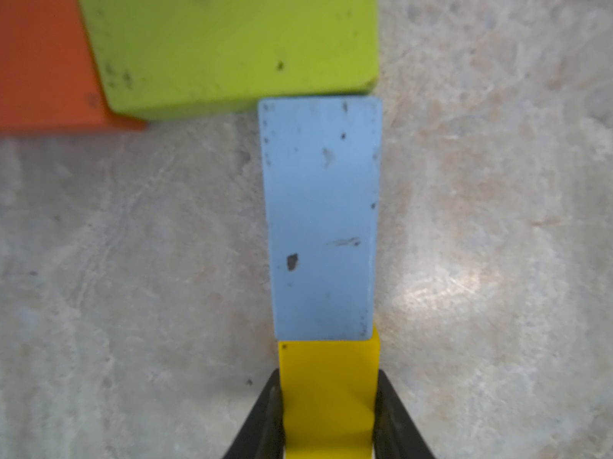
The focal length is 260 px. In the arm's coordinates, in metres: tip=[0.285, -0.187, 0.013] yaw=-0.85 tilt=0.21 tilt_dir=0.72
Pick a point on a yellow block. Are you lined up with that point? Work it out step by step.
Yellow block: at (327, 417)
Where the gripper would land: (329, 379)
Error right in the picture ≈ 0.000 m
Error up in the picture ≈ 0.000 m
Picture right, in the arm's axes = (cos(yaw), sin(yaw)) = (cos(-0.85), sin(-0.85)) = (0.660, -0.751)
Picture up, in the arm's axes = (-sin(yaw), cos(yaw)) = (0.751, 0.660)
Move = error right × picture right + error up × picture up = 0.000 × (0.660, -0.751) + 0.000 × (0.751, 0.660) = (0.000, 0.000) m
Target = tip + move = (0.285, -0.187) + (0.000, 0.000) = (0.285, -0.187) m
Distance to move = √(0.000² + 0.000²) = 0.000 m
Lined up (within 0.02 m)? 0.000 < 0.02, so yes
